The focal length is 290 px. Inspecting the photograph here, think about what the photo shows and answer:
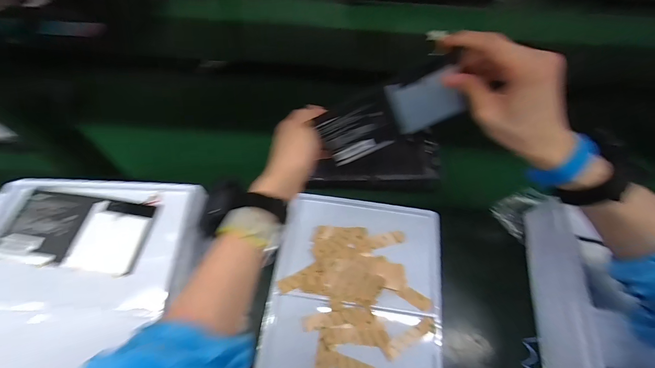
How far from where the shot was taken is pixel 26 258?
0.345 meters

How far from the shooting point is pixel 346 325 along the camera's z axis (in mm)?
408

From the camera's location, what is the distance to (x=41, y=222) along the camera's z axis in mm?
369

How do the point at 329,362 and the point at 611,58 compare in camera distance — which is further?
the point at 611,58

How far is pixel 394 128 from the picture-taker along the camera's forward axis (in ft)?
1.212

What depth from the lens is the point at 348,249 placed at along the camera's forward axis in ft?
1.532

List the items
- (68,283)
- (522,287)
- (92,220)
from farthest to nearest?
1. (522,287)
2. (92,220)
3. (68,283)

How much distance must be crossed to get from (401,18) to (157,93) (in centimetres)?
73.7

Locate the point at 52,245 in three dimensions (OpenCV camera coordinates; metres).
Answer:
(-0.334, 0.075, 0.356)

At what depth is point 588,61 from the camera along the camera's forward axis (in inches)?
26.02

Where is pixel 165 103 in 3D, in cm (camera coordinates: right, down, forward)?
(-39.7, -19.7, 71.7)

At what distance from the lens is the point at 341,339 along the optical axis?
40.3cm

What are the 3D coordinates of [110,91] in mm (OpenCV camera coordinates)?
(-473, -202, 639)

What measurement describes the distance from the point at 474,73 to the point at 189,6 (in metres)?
0.838

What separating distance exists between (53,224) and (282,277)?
0.979 ft

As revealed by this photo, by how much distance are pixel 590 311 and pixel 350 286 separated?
0.979ft

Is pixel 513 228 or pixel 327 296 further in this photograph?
pixel 513 228

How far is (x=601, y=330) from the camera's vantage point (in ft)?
1.134

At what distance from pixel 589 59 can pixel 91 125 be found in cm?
109.6

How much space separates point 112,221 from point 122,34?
515mm

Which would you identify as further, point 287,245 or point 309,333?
point 287,245

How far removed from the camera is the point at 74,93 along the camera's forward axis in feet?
1.939

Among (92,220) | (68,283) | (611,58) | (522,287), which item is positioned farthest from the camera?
(611,58)
